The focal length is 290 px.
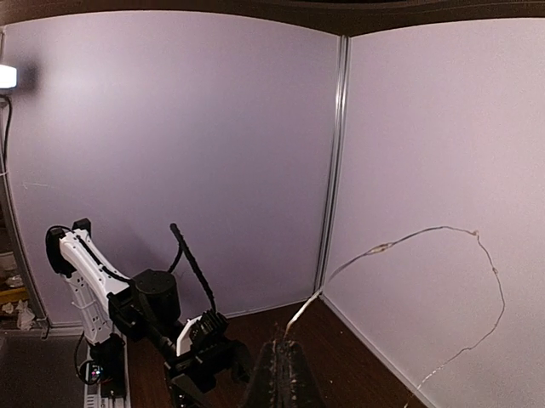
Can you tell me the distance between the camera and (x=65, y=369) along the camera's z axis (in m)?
0.568

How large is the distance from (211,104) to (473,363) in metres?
0.935

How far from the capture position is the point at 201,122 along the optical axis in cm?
73.8

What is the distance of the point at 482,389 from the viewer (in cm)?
45.6

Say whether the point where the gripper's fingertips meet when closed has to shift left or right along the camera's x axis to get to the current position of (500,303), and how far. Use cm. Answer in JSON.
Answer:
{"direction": "right", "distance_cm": 46.9}

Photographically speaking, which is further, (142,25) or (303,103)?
(303,103)

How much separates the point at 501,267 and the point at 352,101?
2.126 feet

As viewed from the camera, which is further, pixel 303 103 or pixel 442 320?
pixel 303 103

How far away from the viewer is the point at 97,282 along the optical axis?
16.12 inches

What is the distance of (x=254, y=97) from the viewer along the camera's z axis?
0.775 m

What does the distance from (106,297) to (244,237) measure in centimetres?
54.6

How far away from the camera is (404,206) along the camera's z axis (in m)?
0.712

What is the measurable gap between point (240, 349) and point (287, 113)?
67.5 centimetres

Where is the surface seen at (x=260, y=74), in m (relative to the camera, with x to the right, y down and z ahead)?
(-0.047, -0.360, 0.760)

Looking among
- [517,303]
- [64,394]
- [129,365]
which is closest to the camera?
[517,303]

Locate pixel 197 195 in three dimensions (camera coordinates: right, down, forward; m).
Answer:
(-0.225, -0.020, 0.799)

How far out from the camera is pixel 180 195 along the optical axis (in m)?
0.779

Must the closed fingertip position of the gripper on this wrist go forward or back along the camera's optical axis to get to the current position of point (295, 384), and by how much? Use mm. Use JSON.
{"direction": "back", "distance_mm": 26}

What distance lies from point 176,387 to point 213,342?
0.079 metres

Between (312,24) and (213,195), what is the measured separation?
3.138 metres

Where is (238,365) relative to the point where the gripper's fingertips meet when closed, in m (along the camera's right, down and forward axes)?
(-0.053, 0.162, 0.248)

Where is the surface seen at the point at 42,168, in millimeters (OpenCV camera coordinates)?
(-616, -88, 582)

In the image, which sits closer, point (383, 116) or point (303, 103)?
point (383, 116)

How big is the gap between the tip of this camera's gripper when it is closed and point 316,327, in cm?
89.3

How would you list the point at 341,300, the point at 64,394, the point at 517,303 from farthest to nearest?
1. the point at 341,300
2. the point at 64,394
3. the point at 517,303

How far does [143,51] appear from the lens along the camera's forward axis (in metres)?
0.610

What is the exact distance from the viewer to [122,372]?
0.614m
